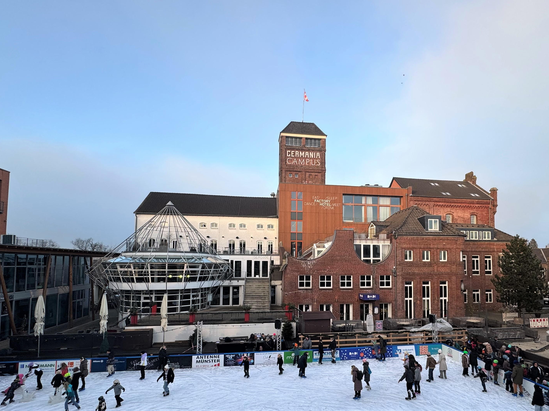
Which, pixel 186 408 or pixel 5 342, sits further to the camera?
pixel 5 342

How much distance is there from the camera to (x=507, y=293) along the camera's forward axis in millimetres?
36020

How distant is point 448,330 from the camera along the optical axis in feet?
93.6

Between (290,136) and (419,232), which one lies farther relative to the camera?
(290,136)

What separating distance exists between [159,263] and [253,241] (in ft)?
76.5

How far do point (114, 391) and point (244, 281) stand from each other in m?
28.3

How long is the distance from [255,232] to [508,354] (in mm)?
38134

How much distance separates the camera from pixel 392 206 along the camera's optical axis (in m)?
55.2

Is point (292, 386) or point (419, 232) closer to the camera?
point (292, 386)

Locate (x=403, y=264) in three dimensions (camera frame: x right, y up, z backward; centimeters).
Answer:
(1320, -603, -3819)

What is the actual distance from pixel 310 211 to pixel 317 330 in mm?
26853

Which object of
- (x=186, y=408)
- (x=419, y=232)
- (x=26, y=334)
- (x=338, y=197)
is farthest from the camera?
(x=338, y=197)

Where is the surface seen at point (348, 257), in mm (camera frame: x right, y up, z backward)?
(7556, -5336, -38105)

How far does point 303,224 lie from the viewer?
178 feet

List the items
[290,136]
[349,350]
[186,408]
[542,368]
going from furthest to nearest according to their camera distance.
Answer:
1. [290,136]
2. [349,350]
3. [542,368]
4. [186,408]

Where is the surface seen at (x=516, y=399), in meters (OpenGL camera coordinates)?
(11.66, -9.36, -17.79)

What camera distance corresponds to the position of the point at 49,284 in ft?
126

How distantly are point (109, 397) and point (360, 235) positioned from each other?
2826 centimetres

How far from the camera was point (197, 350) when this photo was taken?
25.5m

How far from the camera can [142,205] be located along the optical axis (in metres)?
55.6

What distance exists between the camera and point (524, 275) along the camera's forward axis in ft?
116

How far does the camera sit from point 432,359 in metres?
20.4

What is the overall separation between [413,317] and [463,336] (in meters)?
9.20
